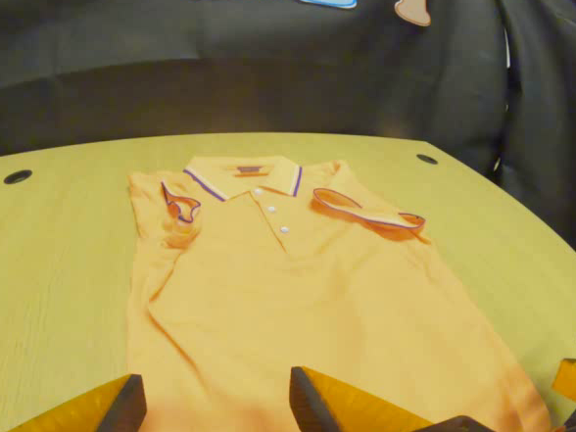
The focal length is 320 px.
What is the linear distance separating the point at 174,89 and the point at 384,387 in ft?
2.231

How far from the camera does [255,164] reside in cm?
50.8

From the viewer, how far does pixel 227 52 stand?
0.584 meters

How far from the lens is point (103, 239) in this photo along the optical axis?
0.304 metres

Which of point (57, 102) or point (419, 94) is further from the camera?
point (419, 94)

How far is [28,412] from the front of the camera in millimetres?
116

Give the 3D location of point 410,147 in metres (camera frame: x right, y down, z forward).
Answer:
(0.345, -0.212, 0.799)

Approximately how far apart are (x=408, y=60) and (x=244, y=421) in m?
0.915

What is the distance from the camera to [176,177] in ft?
1.382

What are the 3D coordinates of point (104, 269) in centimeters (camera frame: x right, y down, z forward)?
(-17.8, 5.9, 26.3)

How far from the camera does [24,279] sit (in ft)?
0.732

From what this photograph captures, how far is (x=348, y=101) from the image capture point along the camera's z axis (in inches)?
29.13

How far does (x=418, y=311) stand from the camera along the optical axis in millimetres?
278

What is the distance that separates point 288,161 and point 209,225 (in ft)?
0.764

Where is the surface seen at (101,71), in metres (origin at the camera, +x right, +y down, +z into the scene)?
(-0.368, -0.365, 0.512)

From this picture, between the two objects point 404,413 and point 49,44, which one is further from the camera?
point 49,44

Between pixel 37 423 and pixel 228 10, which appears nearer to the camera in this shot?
pixel 37 423

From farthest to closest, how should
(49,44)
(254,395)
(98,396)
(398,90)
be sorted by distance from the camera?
(398,90) > (49,44) > (254,395) > (98,396)

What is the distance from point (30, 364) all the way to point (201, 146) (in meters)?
0.532

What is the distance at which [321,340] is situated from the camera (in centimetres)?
23.5

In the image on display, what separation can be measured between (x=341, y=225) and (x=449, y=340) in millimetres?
199

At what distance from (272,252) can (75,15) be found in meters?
0.679

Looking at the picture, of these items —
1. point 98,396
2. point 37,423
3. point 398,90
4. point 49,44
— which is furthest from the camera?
point 398,90
